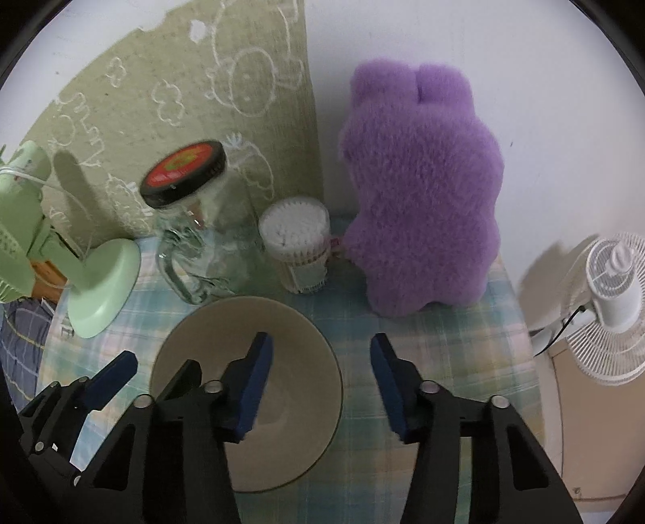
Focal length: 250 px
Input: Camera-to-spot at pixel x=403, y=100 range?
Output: 144 millimetres
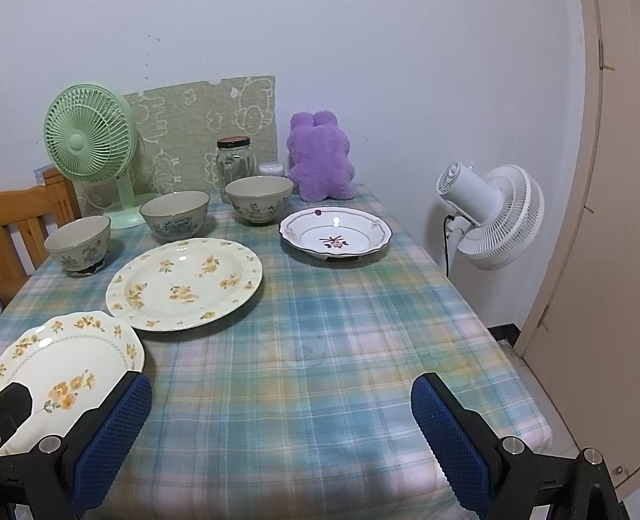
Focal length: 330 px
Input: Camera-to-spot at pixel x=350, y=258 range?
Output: 477 millimetres
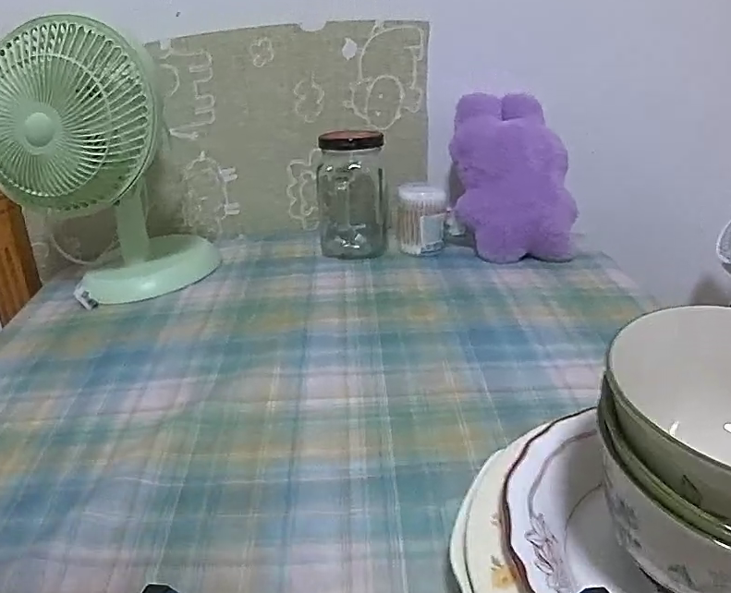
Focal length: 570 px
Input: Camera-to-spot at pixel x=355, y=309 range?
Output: 517 millimetres
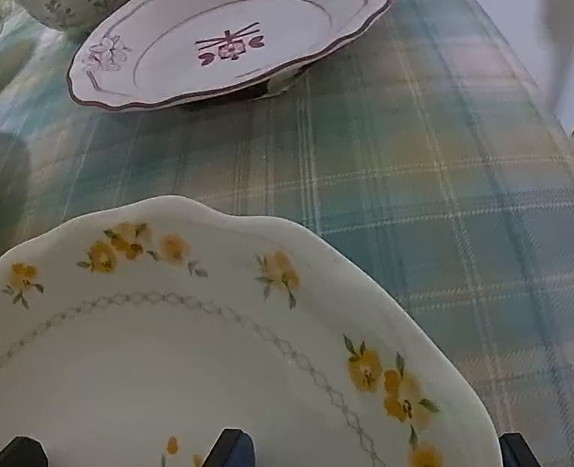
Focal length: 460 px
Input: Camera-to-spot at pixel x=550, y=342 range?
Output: 120 millimetres
